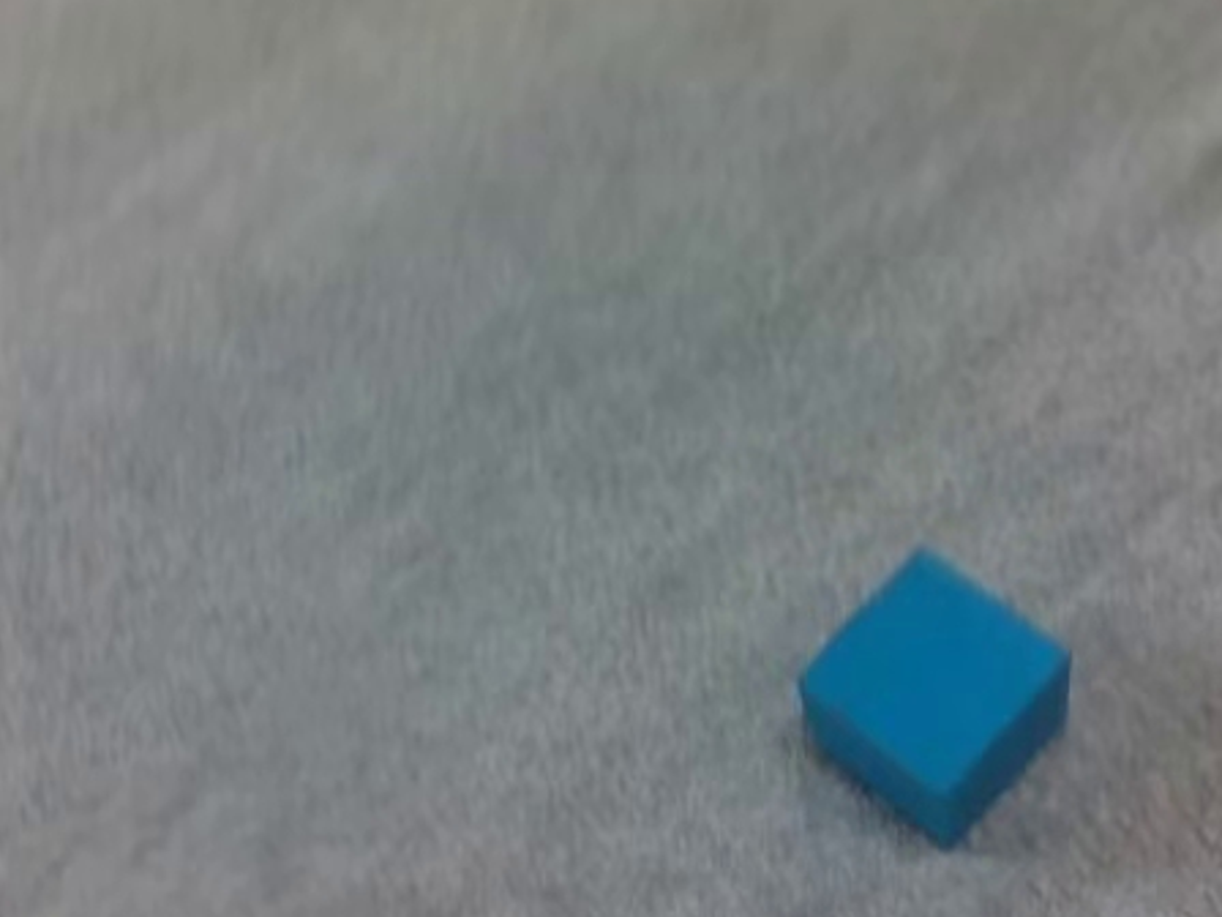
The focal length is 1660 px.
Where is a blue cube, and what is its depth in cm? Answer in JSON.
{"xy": [931, 691], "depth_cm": 28.6}
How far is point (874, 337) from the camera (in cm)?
35.3
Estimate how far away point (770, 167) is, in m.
0.38
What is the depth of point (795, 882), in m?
0.31
